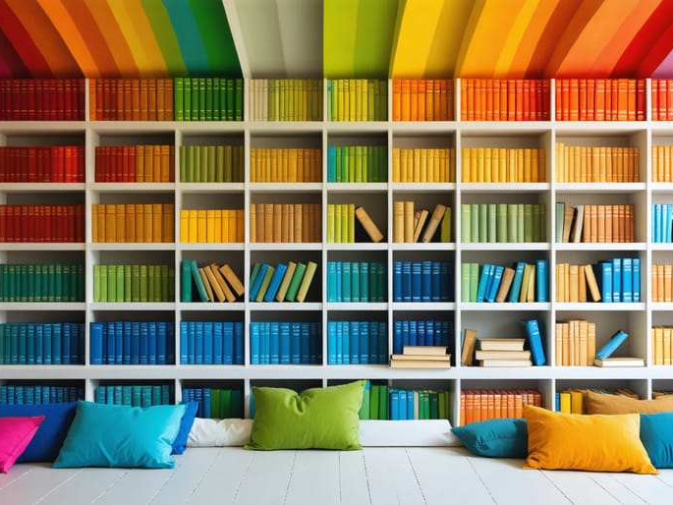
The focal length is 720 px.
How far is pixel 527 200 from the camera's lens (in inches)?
208

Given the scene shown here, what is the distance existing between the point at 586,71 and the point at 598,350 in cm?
200

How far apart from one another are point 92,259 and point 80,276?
0.49ft

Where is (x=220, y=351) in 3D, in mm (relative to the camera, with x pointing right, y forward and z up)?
(-800, 4936, -681)

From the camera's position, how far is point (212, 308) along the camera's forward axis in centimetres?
488

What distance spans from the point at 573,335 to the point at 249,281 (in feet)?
7.41

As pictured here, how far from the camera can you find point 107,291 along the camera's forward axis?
16.2ft

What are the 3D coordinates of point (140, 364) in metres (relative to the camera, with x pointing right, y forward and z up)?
(-1.35, 4.90, -0.77)

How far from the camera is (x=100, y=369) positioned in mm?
4821

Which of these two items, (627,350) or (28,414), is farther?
(627,350)

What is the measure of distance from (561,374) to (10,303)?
3774mm

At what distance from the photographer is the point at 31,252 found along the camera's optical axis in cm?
519

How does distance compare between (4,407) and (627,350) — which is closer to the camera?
(4,407)

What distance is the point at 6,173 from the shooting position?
491 cm

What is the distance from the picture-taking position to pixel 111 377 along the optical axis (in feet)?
15.8

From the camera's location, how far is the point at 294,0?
4.47 metres

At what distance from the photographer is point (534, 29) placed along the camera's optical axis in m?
4.55

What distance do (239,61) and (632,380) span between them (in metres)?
3.50

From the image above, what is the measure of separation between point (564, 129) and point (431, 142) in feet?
3.00

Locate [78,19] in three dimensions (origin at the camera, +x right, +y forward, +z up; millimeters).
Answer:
(-1601, 4414, 1445)
